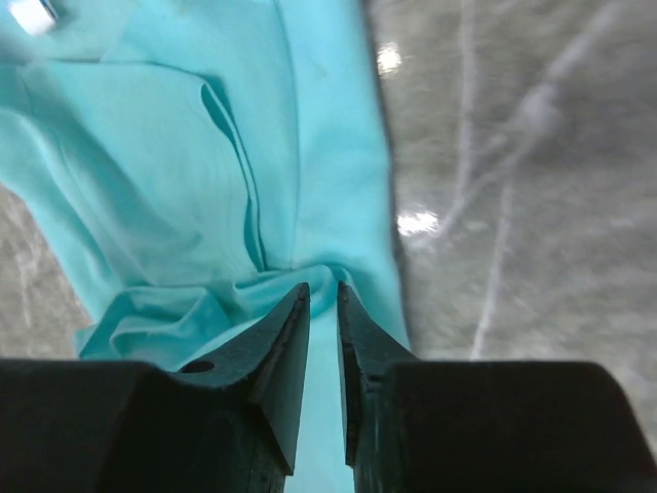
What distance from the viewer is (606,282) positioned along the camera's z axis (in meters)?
0.181

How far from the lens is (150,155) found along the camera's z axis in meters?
0.221

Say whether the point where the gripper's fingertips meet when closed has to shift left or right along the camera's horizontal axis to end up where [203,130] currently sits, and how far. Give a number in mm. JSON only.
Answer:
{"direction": "left", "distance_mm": 62}

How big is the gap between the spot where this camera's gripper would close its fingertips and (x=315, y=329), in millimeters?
69

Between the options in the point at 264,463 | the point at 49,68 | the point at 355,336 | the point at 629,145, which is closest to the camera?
the point at 264,463

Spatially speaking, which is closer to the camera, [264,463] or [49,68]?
[264,463]

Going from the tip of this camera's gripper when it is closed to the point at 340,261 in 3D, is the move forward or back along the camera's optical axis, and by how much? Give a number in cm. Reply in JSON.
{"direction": "forward", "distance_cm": 5.5}

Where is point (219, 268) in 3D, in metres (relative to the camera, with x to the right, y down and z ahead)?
(-0.069, 0.014, 0.238)

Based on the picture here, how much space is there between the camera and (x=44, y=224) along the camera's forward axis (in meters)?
0.265

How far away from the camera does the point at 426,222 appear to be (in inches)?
7.71

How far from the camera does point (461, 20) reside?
15.4 cm

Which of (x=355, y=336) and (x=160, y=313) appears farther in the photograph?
(x=160, y=313)

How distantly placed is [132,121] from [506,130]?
187 mm

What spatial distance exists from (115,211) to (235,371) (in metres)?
0.200

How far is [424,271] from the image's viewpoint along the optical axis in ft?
0.683

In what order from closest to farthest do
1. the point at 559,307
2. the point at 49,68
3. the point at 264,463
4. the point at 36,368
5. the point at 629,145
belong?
the point at 36,368 < the point at 264,463 < the point at 629,145 < the point at 559,307 < the point at 49,68

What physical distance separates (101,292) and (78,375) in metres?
0.295

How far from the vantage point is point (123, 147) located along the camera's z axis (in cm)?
22.4

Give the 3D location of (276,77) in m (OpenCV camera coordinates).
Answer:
(-0.027, -0.075, 0.179)

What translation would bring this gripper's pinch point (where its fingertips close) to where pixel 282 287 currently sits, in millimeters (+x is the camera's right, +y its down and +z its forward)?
(-24, 4, 67)

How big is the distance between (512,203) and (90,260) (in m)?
0.266

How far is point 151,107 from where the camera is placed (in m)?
0.206

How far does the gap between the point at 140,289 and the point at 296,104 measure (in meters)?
0.155

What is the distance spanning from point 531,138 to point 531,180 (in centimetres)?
1.8

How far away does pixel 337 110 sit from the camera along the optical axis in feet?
0.578

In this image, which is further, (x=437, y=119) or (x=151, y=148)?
(x=151, y=148)

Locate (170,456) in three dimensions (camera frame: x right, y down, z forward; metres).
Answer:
(-0.016, 0.021, 0.040)
